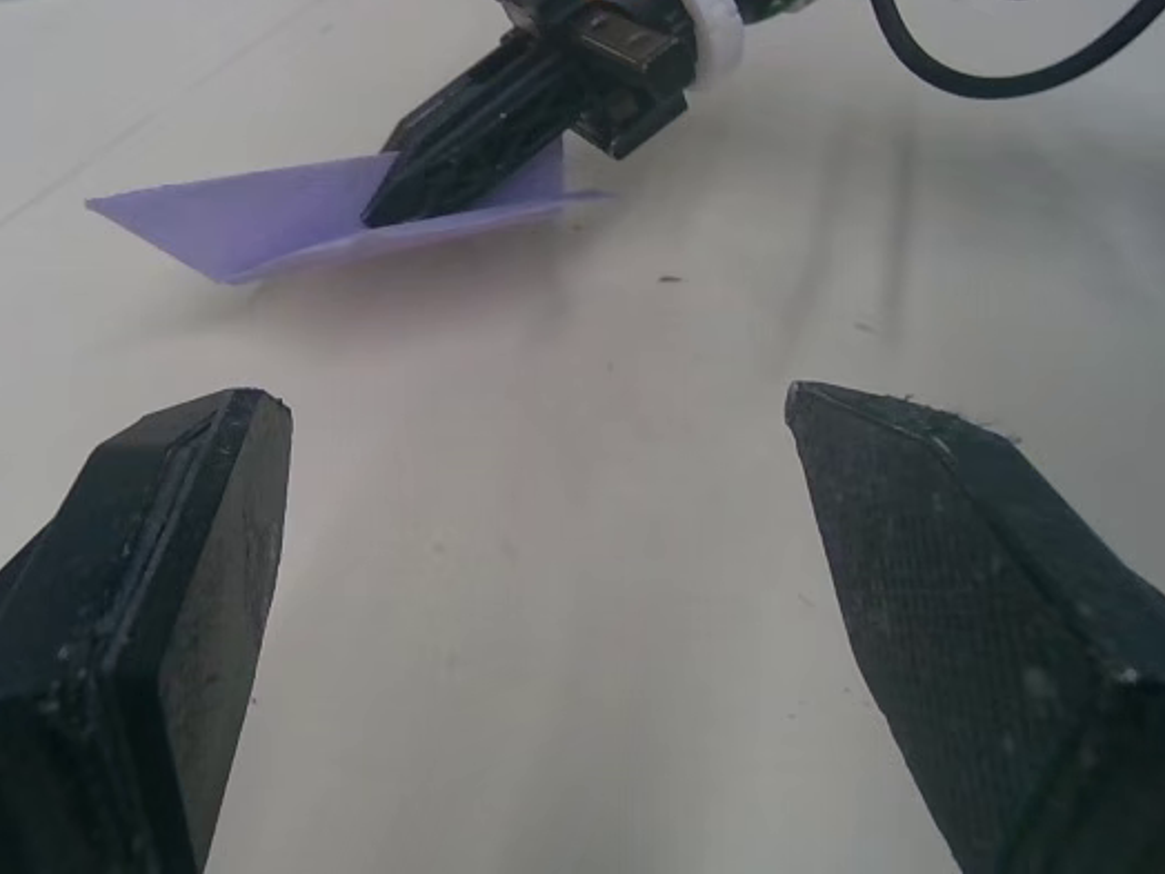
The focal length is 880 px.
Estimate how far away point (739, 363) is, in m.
0.265
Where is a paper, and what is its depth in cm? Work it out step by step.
Location: (250, 227)
Opposite edges: (341, 162), (355, 259)
Size in the image = √((355 − 341)² + (259 − 162)²) = 98 px
Real size ≈ 2.8 cm
Distance = focal length × real size ÷ size in the image = 880 × 2.8 ÷ 98 = 25.1 cm
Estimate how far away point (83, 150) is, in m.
0.355
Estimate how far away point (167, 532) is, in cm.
6.5
